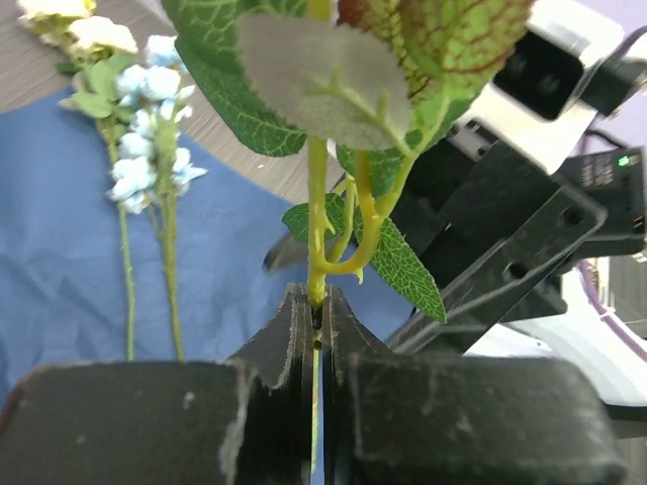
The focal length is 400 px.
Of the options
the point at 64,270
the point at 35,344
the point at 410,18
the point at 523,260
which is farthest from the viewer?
the point at 64,270

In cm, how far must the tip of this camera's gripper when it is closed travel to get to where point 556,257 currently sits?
10.5

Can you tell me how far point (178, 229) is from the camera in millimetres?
506

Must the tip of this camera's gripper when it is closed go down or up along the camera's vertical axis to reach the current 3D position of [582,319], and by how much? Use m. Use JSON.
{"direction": "down", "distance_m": 0.045}

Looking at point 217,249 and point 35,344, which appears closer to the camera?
point 35,344

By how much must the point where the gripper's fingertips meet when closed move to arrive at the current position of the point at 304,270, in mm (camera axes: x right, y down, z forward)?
(-22, 15, 370)

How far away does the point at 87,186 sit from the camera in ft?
1.548

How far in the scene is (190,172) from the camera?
1.710ft

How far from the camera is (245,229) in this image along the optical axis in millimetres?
545

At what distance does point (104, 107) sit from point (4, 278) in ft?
0.748

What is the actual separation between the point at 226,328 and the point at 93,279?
160mm

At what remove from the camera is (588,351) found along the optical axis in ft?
1.147

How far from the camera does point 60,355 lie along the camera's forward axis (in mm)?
402

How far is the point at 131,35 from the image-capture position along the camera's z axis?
1.922 ft

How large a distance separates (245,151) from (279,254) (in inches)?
17.82

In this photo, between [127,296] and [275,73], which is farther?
[127,296]

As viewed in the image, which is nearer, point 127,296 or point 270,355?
point 270,355

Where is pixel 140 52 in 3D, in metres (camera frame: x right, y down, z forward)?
(-0.273, -0.285, 0.582)

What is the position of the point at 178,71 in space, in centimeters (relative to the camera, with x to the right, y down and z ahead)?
(-18.8, -22.3, 50.6)

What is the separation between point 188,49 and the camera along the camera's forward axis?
0.265 feet

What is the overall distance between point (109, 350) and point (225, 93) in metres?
0.422

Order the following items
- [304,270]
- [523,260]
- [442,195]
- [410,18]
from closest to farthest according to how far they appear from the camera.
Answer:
1. [410,18]
2. [523,260]
3. [442,195]
4. [304,270]

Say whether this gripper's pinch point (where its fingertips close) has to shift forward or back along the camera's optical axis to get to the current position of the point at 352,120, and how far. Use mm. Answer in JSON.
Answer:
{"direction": "back", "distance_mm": 73}

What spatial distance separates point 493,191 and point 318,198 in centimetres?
12.6

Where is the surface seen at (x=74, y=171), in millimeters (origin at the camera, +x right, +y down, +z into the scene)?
(-299, -88, 470)

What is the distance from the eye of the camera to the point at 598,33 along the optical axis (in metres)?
0.162

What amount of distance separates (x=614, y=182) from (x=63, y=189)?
0.523 meters
